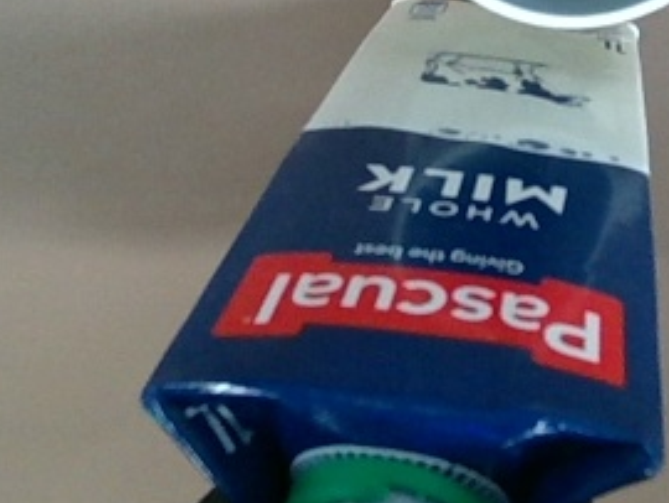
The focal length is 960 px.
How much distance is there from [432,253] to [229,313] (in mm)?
30

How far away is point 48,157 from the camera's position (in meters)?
0.346

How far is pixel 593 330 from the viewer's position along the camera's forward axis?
12.8 cm

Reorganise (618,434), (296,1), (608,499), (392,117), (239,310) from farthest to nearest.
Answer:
(608,499) > (296,1) > (392,117) > (239,310) > (618,434)

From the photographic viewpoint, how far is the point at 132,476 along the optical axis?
0.421 metres

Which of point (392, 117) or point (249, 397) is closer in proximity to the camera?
point (249, 397)

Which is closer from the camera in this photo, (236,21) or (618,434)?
(618,434)

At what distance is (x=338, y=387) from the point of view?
11.9 cm

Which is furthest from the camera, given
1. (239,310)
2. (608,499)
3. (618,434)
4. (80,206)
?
(608,499)

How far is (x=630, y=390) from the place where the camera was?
0.393 ft

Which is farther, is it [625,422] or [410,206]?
[410,206]

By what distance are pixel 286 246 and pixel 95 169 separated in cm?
21.5

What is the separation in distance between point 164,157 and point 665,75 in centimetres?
17.4

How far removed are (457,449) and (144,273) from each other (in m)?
0.264

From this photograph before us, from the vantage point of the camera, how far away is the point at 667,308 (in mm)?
358

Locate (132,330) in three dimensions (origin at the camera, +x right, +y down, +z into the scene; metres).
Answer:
(-0.075, 0.029, 0.382)

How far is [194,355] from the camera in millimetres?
129

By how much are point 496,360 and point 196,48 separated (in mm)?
224

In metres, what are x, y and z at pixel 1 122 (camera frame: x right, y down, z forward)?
(-0.112, -0.045, 0.341)

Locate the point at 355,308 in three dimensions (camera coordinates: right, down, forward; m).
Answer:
(0.003, 0.007, 0.132)

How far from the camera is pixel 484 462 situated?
0.118m

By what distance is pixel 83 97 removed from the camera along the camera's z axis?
333 mm
